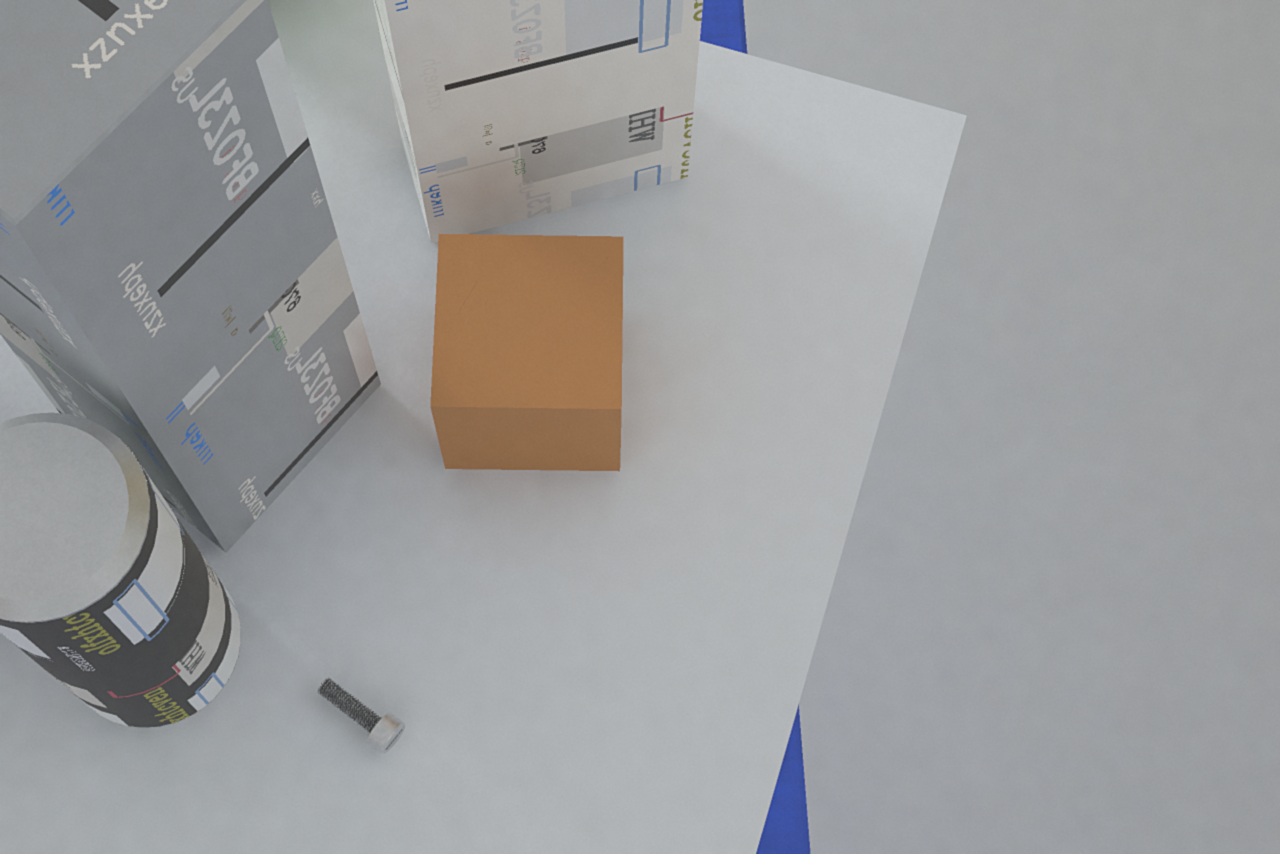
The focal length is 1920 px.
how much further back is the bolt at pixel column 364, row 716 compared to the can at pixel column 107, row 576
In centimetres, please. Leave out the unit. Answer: 11.4
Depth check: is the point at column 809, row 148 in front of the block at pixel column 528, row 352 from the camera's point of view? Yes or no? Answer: No
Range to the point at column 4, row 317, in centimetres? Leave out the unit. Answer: 50.8
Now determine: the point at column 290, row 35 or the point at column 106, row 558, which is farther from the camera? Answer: point at column 290, row 35
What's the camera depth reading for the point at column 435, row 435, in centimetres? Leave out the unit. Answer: 61.2
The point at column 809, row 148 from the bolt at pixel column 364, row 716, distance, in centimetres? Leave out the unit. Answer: 24.1
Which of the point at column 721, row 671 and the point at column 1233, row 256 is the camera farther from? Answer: point at column 1233, row 256
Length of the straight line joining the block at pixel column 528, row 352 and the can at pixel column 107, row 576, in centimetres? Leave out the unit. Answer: 15.2
